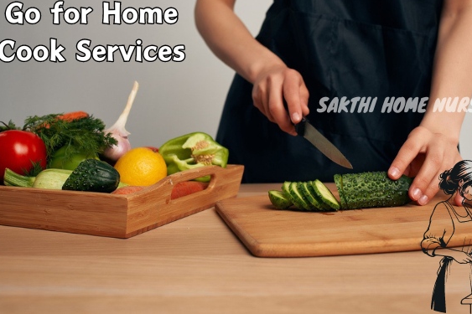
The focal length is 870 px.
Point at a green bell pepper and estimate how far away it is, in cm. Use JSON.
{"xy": [193, 153], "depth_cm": 118.4}
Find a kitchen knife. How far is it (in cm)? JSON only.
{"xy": [321, 142], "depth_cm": 116.2}
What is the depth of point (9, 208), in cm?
101.3
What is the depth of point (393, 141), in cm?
135.8
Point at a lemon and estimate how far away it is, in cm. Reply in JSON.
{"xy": [141, 167], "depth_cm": 109.2}
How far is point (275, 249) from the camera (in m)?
0.89
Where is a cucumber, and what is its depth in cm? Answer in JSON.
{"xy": [371, 190], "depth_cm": 104.8}
